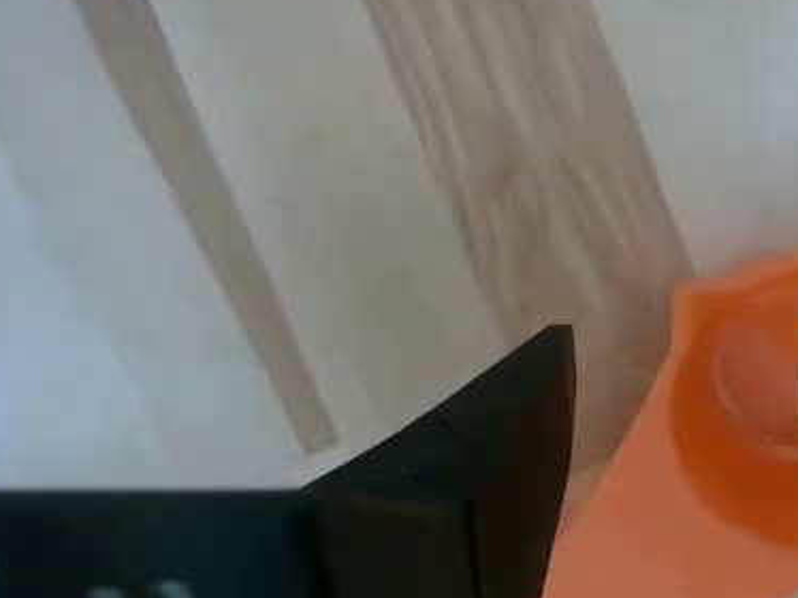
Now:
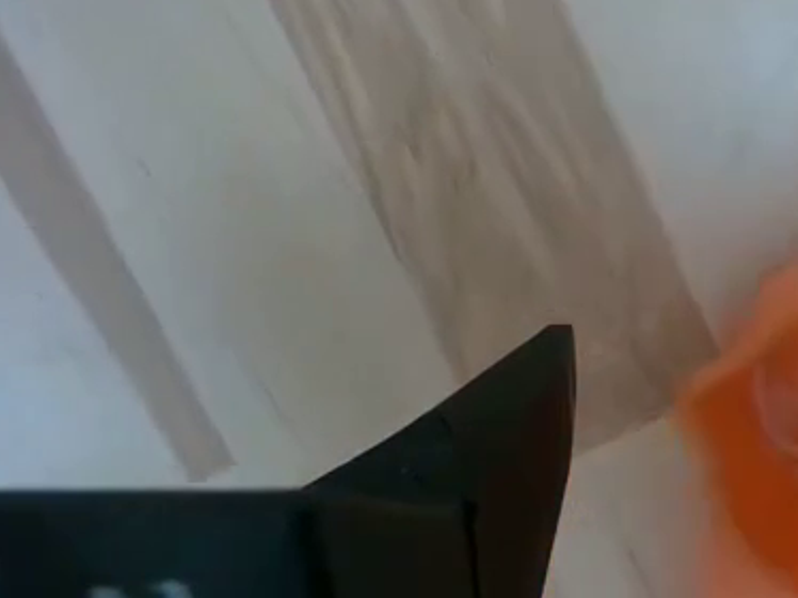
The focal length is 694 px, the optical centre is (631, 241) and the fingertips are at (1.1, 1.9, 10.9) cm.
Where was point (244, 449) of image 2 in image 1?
[346, 432]
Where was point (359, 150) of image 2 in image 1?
[454, 193]
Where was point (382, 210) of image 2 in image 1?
[470, 247]
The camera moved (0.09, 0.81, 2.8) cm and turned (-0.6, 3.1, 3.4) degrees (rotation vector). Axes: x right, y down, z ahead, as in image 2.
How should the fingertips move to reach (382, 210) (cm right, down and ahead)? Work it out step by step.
Same point in image 1: (470, 247)
Lens distortion: small
With the camera's turn undone = (470, 247) rotated by (0.6, -3.1, -3.4) degrees = (430, 251)
Parallax in x = 430 − 382 = 48 px
Pixels from centre = 430 − 631 = -201 px
Depth = (focal length × move right − pixels from centre × move ahead) ÷ parallax = (694 × 0.09 − (-201) × 2.8) ÷ 48 = (62.46 − (-562.8)) ÷ 48 = 625.26 ÷ 48 = 13.0 cm
Right of the camera = (x − centre x) × depth ÷ focal length = (382 − 631) × 13.0 ÷ 694 = -4.7 cm
Down from the camera = (y − centre y) × depth ÷ focal length = (210 − 241) × 13.0 ÷ 694 = -0.6 cm
From the fingertips = (right, down, depth) − fingertips = (-4.7, -0.6, 13.0) − (1.1, 1.9, 10.9) = (-5.8, -2.5, 2.1) cm
Between the fingers? no
